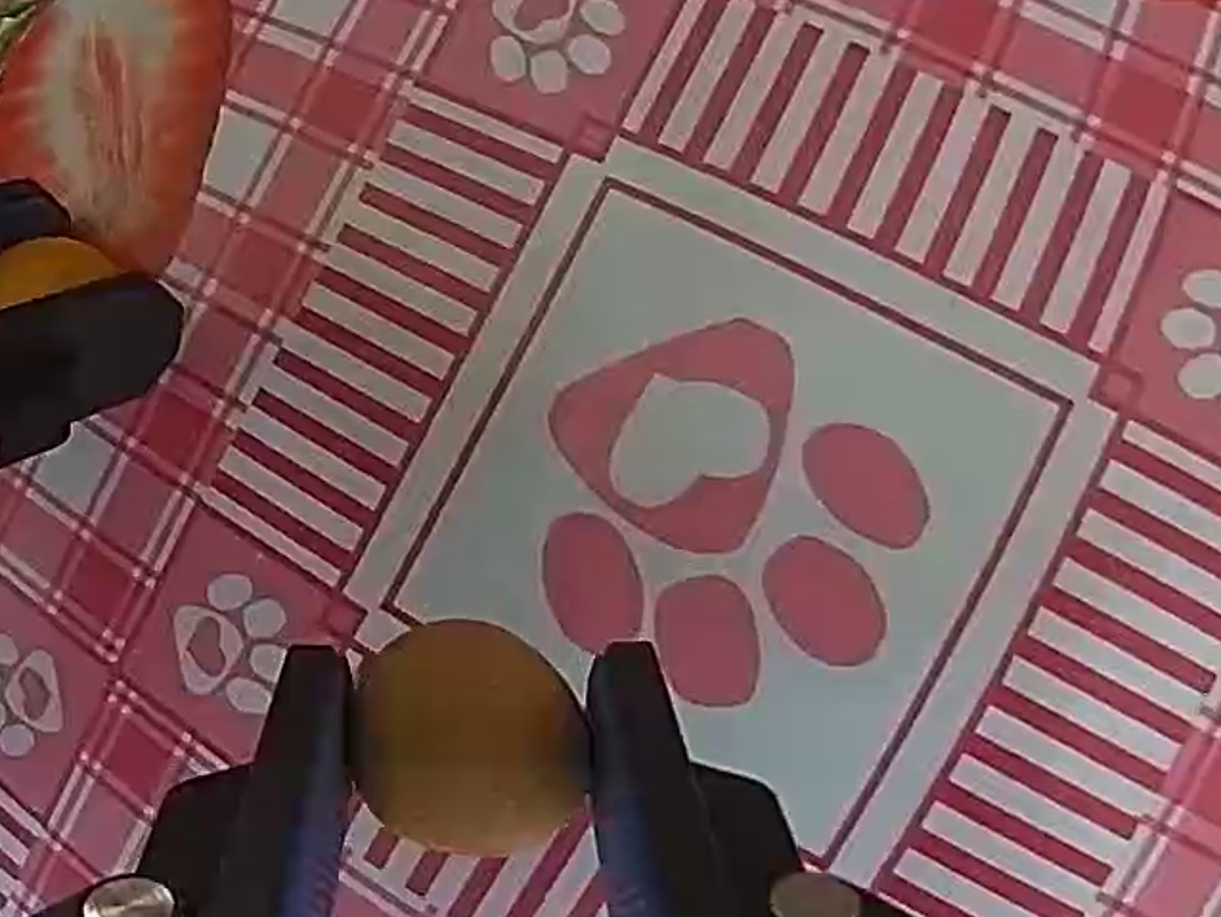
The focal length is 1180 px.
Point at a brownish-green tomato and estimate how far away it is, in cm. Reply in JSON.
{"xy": [469, 739], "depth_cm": 10.6}
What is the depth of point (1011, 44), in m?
0.132
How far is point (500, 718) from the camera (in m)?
0.107
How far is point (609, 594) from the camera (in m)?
0.139
